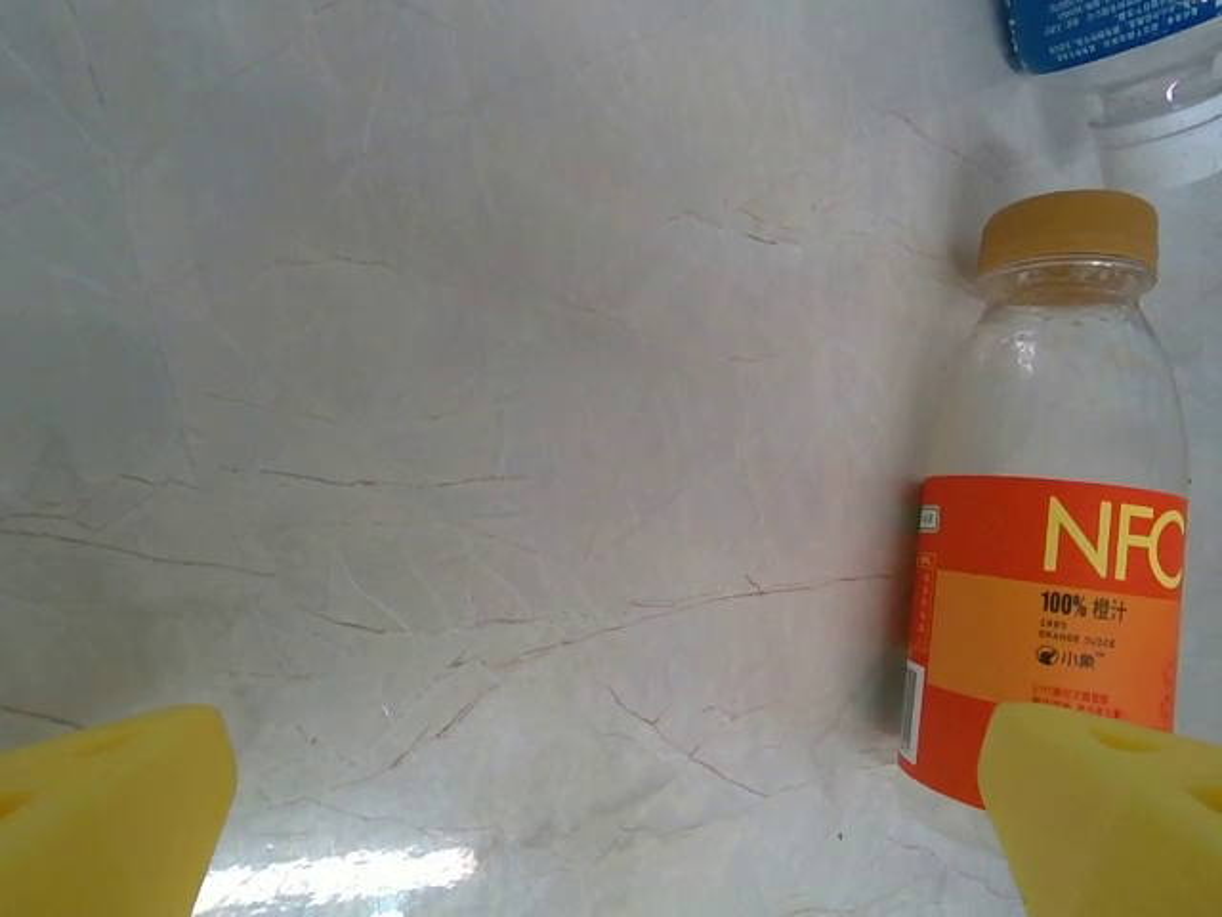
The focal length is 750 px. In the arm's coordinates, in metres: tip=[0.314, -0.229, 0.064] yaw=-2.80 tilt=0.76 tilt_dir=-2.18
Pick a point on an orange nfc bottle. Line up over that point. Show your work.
Orange nfc bottle: at (1054, 507)
Going straight down, the gripper lands at: (444, 660)
Gap right in the picture ≈ 0.126 m
Gap up in the picture ≈ 0.021 m
Picture right, in the arm's axes = (cos(yaw), sin(yaw)) = (cos(-2.80), sin(-2.80)) = (-0.942, -0.335)
Picture up, in the arm's axes = (-sin(yaw), cos(yaw)) = (0.335, -0.942)
Move = gap right * picture right + gap up * picture up = 0.126 * (-0.942, -0.335) + 0.021 * (0.335, -0.942) = (-0.112, -0.062) m
New position = tip + move = (0.314, -0.229) + (-0.112, -0.062) = (0.202, -0.291) m
Length of the move = sqrt((-0.112)^2 + (-0.062)^2) = 0.128 m
Lined up already (within 0.02 m)? 0.128 >= 0.02, so no
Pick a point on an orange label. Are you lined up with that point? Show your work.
Orange label: at (1051, 581)
Going straight down, the gripper lands at: (444, 660)
Gap right in the picture ≈ 0.123 m
Gap up in the picture ≈ 0.005 m
Picture right, in the arm's axes = (cos(yaw), sin(yaw)) = (cos(-2.80), sin(-2.80)) = (-0.942, -0.335)
Picture up, in the arm's axes = (-sin(yaw), cos(yaw)) = (0.335, -0.942)
Move = gap right * picture right + gap up * picture up = 0.123 * (-0.942, -0.335) + 0.005 * (0.335, -0.942) = (-0.114, -0.046) m
New position = tip + move = (0.314, -0.229) + (-0.114, -0.046) = (0.200, -0.275) m
Length of the move = sqrt((-0.114)^2 + (-0.046)^2) = 0.123 m
Lined up (within 0.02 m)? 0.123 >= 0.02, so no
